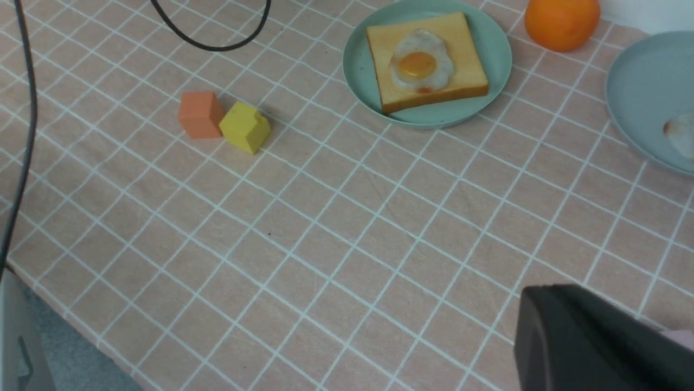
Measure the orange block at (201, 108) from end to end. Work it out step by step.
True size ≈ 5.0 cm
Endpoints: (201, 92), (201, 138)
Size in pixels = 138 − 92 = 46 px
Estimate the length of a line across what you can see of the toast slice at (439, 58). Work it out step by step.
True size ≈ 11.2 cm
Endpoints: (375, 71), (476, 51)
Size in pixels = √((476 − 375)² + (71 − 51)²) = 103 px
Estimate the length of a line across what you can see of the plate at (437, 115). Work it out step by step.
True size ≈ 18.8 cm
Endpoints: (342, 64), (511, 64)
Size in pixels = 511 − 342 = 169 px
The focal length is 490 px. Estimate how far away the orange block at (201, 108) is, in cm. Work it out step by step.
Depth = focal length × true size / size in pixels = 490 × 5.0 / 46 = 53.3 cm
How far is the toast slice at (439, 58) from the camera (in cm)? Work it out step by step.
Depth = focal length × true size / size in pixels = 490 × 11.2 / 103 = 53.3 cm
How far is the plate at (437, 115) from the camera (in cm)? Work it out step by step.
Depth = focal length × true size / size in pixels = 490 × 18.8 / 169 = 54.5 cm
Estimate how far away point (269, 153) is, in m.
0.536
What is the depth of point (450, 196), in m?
0.491
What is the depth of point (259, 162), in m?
0.531
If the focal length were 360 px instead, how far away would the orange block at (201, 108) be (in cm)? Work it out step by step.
Depth = focal length × true size / size in pixels = 360 × 5.0 / 46 = 39.1 cm
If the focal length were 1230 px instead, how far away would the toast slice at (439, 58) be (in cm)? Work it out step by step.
Depth = focal length × true size / size in pixels = 1230 × 11.2 / 103 = 133.7 cm
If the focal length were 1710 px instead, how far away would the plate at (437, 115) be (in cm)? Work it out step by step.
Depth = focal length × true size / size in pixels = 1710 × 18.8 / 169 = 190.2 cm
